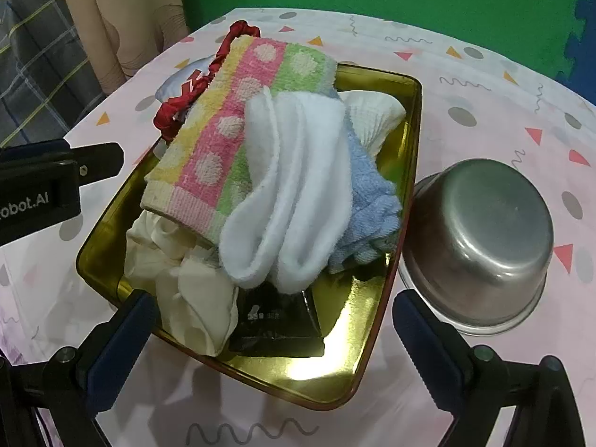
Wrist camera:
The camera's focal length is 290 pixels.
length the white cloth @ <282, 234> please
Spell it out.
seventy-eight millimetres
Give me the depth of the red scrunchie. Spell it out.
one hundred eighty-seven millimetres
I want to know how far the red scrunchie @ <164, 121> is from the steel bowl @ <479, 242>. Spell it out.
two hundred eleven millimetres
